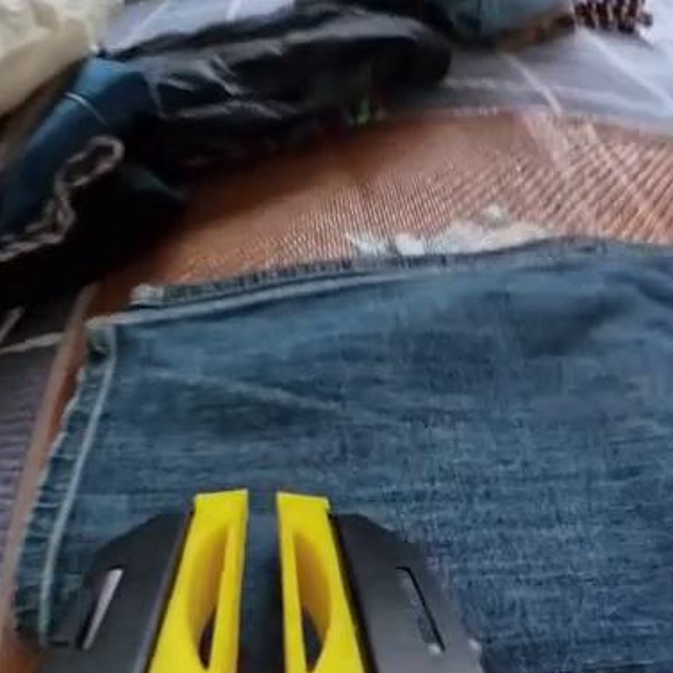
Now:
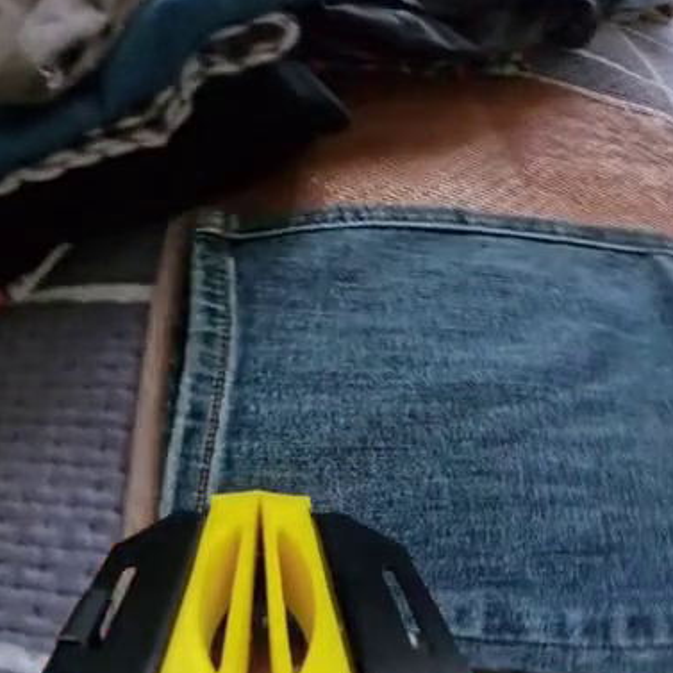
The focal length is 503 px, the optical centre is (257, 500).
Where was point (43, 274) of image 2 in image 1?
[4, 334]
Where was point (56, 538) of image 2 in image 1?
out of view
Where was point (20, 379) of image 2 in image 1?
out of view
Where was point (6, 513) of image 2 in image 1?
out of view
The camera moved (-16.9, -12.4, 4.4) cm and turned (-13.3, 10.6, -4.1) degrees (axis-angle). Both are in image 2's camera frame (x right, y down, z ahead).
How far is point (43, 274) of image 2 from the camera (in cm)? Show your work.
In image 1: (4, 334)
Lens distortion: too large to triangulate
Estimated depth ~ 30.6 cm
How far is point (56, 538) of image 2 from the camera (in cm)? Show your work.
In image 1: out of view, so can't triangulate
Estimated depth ~ 26.9 cm
